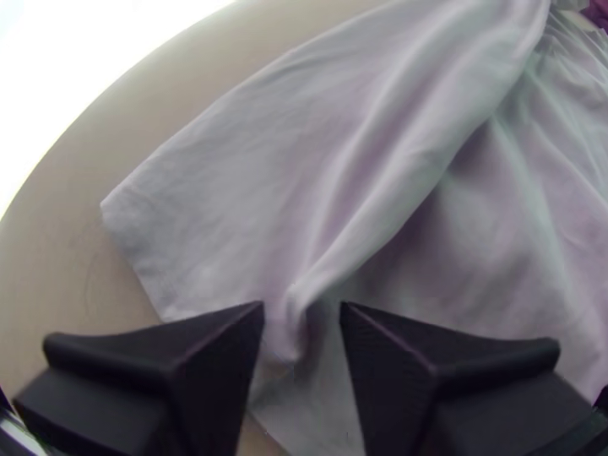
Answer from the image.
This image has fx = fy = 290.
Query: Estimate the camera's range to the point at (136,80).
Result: 0.206 m
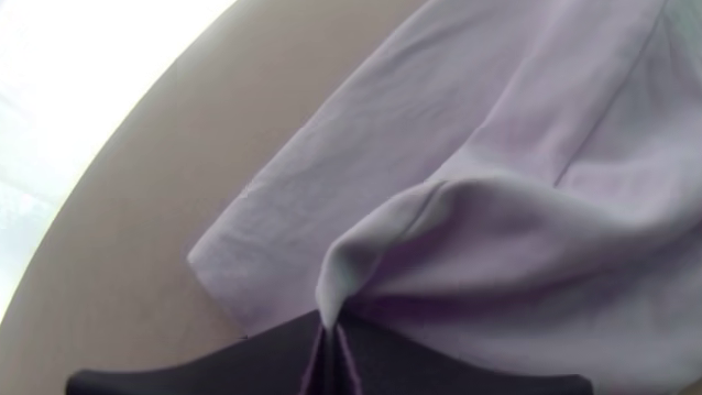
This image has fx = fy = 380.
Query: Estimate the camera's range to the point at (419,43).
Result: 0.185 m
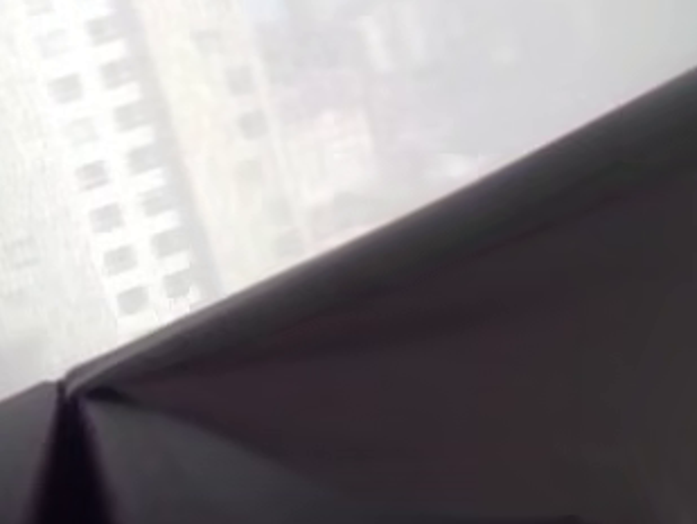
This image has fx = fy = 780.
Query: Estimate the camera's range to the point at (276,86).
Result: 0.772 m
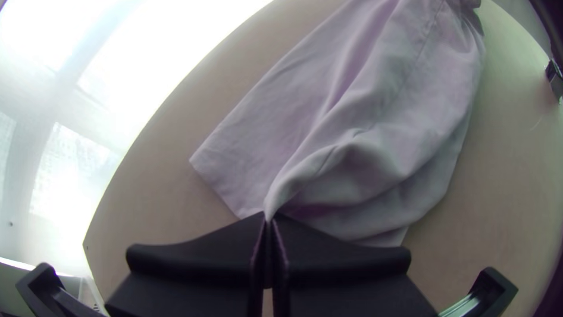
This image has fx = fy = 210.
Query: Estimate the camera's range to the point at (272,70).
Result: 0.232 m
